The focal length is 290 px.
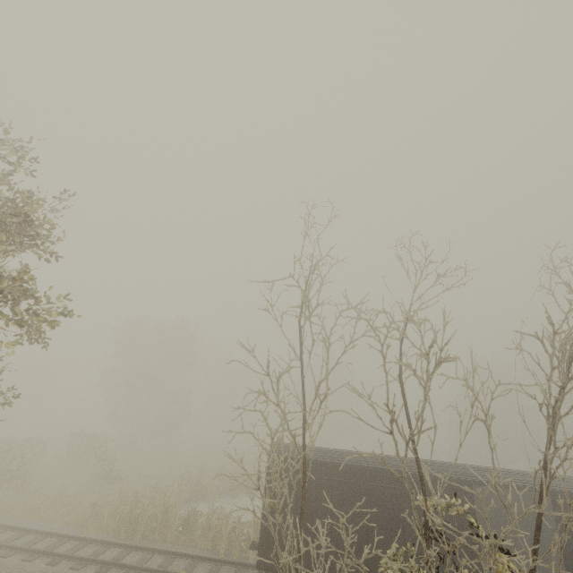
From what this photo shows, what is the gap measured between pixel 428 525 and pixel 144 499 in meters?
18.4

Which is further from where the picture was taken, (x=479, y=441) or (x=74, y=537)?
(x=479, y=441)

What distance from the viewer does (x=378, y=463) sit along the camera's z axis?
11773mm

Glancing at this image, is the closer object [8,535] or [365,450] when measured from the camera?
[8,535]

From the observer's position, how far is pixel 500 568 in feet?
14.8

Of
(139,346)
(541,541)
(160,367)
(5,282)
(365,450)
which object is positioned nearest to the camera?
(5,282)

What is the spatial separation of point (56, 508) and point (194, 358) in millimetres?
23802

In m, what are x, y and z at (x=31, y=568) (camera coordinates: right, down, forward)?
(-9.84, 10.88, 11.07)

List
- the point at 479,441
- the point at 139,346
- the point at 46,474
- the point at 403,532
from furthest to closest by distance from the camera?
the point at 479,441, the point at 139,346, the point at 46,474, the point at 403,532

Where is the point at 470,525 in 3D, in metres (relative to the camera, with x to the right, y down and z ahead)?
(3.30, 4.28, 5.14)

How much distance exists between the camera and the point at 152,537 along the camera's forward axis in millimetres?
14523

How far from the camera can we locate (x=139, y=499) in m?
16.7

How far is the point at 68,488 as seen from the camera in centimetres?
2028

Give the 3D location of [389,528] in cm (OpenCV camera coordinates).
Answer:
(383, 897, 1061)

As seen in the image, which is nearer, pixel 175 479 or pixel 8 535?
pixel 8 535

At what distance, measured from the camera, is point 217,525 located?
15.9 meters
